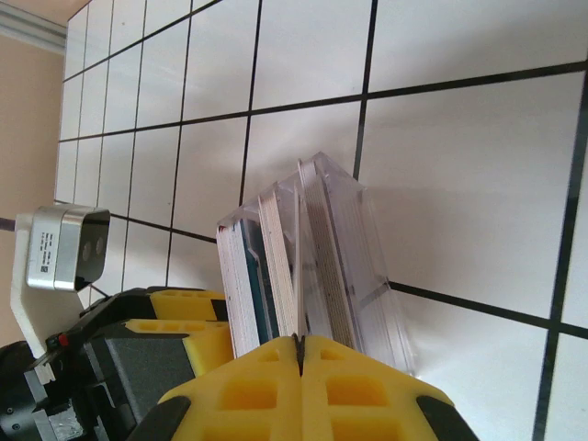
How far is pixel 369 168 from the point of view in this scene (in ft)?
0.652

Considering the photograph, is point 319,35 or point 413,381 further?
point 319,35

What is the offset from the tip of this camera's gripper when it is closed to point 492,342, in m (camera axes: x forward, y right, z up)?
(0.061, 0.083, -0.016)

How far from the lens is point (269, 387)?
69 mm

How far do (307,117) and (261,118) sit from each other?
0.145ft

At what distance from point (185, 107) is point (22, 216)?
0.186 metres

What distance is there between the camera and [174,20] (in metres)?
0.352

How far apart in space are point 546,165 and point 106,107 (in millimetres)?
493

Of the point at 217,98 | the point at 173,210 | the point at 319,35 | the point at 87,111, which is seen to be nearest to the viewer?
the point at 319,35

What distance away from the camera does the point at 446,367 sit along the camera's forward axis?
0.548 ft

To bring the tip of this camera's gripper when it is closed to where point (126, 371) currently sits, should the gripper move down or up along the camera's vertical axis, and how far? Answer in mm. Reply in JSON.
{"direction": "down", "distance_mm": 36}

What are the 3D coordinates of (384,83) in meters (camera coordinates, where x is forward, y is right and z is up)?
(0.194, 0.049, 0.076)

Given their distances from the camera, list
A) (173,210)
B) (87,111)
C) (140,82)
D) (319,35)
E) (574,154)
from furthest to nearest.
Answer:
(87,111) > (140,82) > (173,210) > (319,35) > (574,154)

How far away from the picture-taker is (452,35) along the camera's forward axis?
170 mm

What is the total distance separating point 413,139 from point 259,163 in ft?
0.380

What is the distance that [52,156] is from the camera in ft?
2.201

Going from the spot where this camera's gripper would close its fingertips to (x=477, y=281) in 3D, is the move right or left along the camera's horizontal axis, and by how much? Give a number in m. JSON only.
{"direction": "right", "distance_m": 0.079}

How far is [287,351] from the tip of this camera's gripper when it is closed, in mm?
14

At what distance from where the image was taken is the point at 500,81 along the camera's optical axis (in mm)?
156

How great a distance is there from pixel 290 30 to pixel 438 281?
187 mm

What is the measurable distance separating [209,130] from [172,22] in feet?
0.458

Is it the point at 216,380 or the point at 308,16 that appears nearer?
the point at 216,380

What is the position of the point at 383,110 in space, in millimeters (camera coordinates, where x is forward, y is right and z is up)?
(194, 48, 61)

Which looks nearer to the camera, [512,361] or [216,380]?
[216,380]

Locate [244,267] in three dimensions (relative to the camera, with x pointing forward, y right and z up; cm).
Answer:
(18.2, -2.4, -2.2)

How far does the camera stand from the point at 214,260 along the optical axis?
11.59 inches

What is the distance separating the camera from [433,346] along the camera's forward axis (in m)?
0.172
